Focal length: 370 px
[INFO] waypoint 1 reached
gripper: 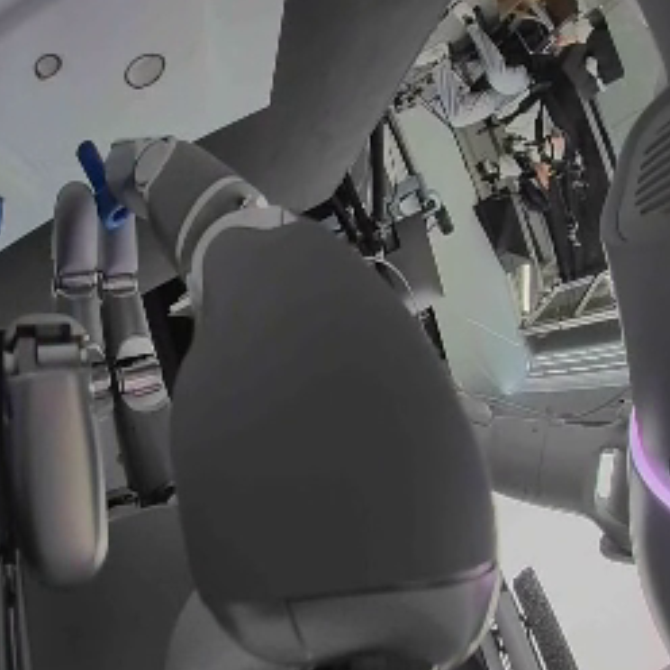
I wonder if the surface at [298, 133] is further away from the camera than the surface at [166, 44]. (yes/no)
Yes.
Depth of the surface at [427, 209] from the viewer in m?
Around 1.589 meters.
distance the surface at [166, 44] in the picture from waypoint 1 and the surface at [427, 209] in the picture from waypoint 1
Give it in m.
roughly 1.568 meters
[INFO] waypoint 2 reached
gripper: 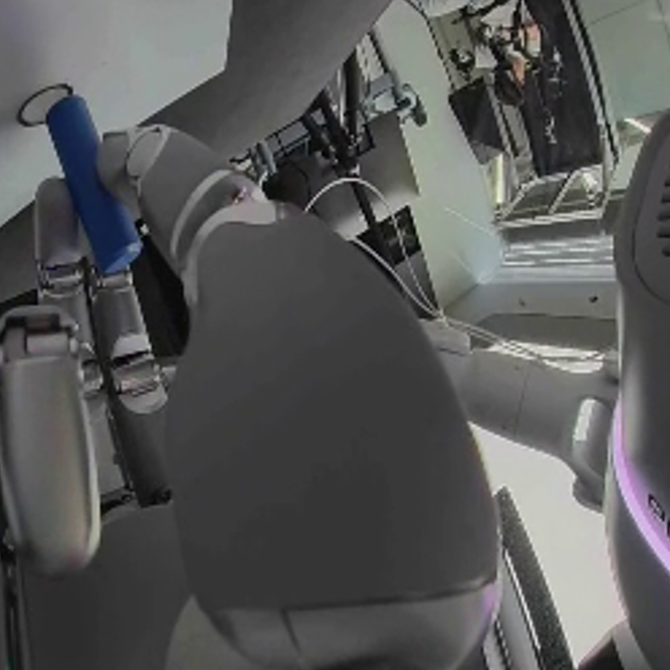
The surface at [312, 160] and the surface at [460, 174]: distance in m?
About 1.988 meters apart.
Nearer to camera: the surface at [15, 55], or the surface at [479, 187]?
The surface at [15, 55] sits closer.
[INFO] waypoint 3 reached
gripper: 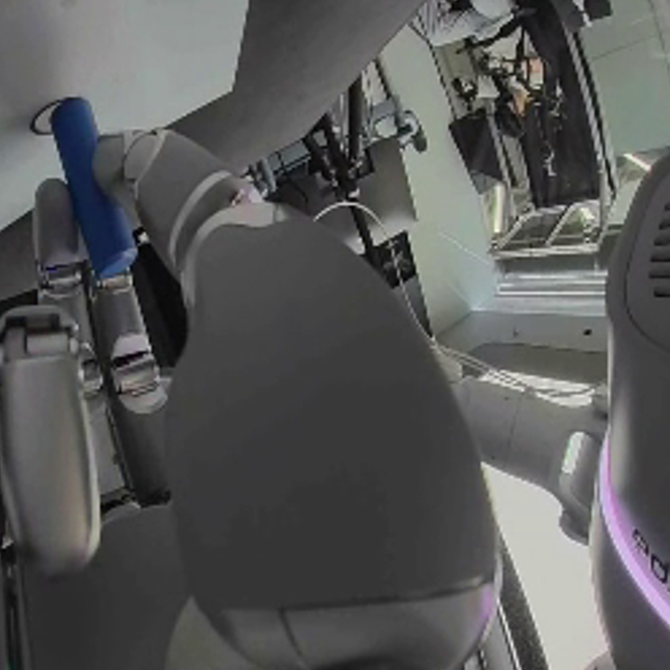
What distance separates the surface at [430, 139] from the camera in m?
2.852 meters from the camera.
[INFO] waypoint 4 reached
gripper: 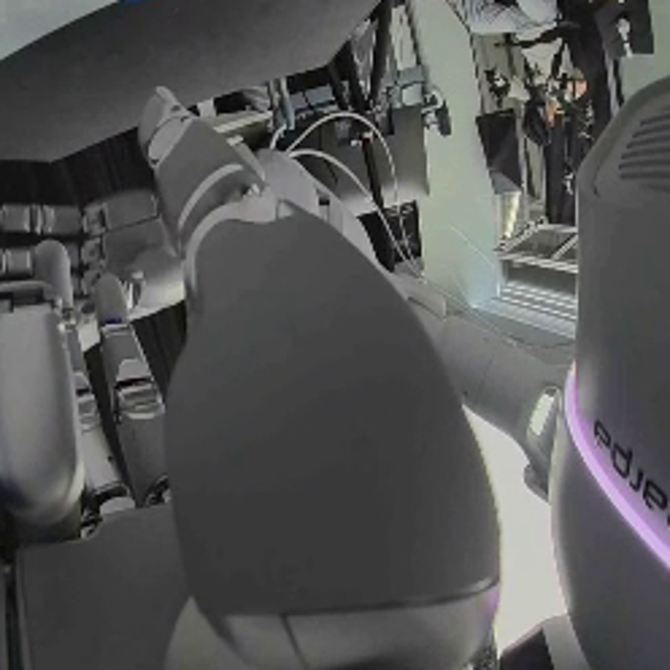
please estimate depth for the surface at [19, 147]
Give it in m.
Close to 0.360 meters.
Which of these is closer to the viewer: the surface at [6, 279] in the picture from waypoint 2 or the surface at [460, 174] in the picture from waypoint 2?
The surface at [6, 279] in the picture from waypoint 2 is in front.
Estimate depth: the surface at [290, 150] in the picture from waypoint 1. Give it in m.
Somewhere near 0.384 meters.
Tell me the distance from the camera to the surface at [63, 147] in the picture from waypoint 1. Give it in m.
0.149 meters, roughly.
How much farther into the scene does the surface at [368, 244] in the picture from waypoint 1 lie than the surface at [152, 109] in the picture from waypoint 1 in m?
About 0.676 meters.
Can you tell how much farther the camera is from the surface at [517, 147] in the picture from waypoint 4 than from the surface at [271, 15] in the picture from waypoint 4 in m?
My estimate is 2.501 meters.
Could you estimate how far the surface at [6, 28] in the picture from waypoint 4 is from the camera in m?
About 0.128 meters from the camera.
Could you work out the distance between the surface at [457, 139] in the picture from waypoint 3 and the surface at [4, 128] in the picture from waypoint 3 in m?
It's about 3.314 meters.
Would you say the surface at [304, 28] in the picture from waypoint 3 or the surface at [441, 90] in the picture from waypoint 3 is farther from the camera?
The farther one is the surface at [441, 90] in the picture from waypoint 3.
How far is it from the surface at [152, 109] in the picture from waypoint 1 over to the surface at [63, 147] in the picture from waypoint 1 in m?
That's roughly 0.056 meters.
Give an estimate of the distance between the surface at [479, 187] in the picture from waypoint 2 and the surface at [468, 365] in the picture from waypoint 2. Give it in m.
Looks like 2.970 meters.
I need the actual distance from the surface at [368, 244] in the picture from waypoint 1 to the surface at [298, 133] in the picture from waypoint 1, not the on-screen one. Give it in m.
That's roughly 0.509 meters.
